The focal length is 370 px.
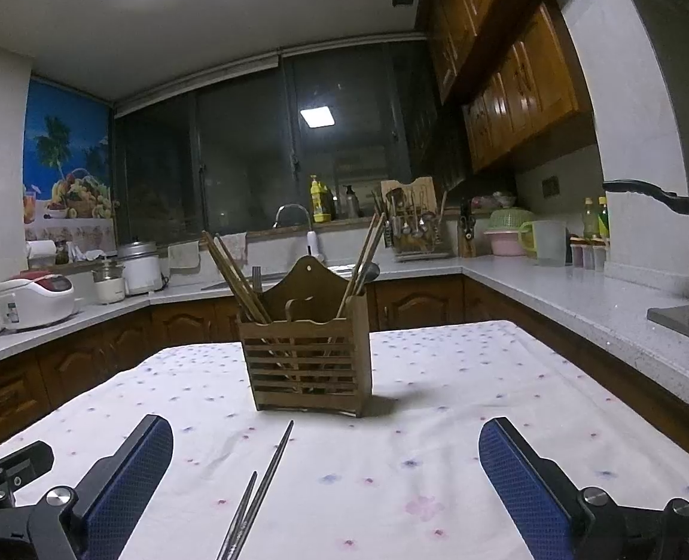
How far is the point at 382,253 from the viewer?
1.935 m

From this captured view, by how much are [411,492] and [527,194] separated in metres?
1.982

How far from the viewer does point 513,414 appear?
0.342 meters

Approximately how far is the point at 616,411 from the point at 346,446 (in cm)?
29.0

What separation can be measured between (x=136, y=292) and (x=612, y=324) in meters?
2.017

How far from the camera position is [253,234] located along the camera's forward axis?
6.696 feet

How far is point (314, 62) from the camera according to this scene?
82.17 inches

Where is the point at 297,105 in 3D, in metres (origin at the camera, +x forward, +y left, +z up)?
(2.141, 0.281, 1.110)

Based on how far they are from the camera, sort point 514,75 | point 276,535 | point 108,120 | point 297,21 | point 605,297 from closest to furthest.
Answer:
point 276,535 < point 605,297 < point 514,75 < point 297,21 < point 108,120

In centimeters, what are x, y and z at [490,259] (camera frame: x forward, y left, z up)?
(151.8, -63.3, 9.5)

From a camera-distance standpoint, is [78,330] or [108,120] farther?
[108,120]

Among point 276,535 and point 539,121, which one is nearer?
point 276,535

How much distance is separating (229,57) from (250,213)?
3.604ft

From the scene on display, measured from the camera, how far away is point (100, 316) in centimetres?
122.0

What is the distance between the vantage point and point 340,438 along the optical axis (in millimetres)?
350

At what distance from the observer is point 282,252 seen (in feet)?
6.657

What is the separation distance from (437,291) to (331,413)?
3.608ft

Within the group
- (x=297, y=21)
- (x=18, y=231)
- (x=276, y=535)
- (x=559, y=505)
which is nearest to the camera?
(x=559, y=505)

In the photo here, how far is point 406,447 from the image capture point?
321 mm

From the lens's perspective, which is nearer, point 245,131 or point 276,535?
point 276,535

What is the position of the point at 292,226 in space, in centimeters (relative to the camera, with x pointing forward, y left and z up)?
(198.8, 27.9, 29.4)

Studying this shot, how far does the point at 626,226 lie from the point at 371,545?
0.914m

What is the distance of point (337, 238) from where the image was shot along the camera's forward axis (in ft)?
6.492
